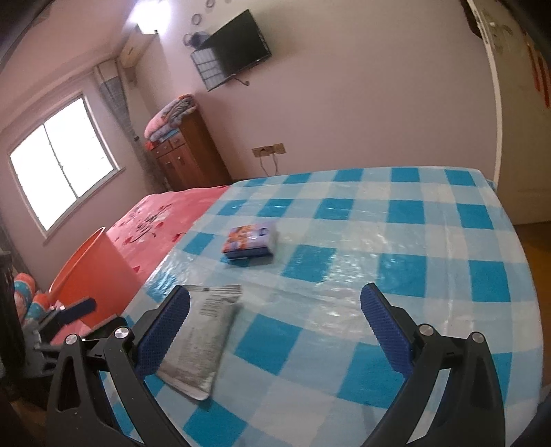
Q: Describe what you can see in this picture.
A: I see a tilted view of a room with a blue and white checked surface holding a flat silvery packet and a smaller packet, with black gripper fingers in front and a window, a wooden cabinet and a wall-mounted screen behind.
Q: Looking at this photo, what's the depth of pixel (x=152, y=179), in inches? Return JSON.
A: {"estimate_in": 99.1}
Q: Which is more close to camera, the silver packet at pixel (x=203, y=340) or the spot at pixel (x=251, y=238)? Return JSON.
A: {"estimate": "silver packet"}
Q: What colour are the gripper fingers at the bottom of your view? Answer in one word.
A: Black
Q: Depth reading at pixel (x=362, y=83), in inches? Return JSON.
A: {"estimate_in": 38.4}
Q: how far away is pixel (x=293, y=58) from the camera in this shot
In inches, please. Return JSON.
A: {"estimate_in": 41.9}
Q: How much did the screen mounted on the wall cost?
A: I can't tell the price of the wall-mounted screen from a photo.
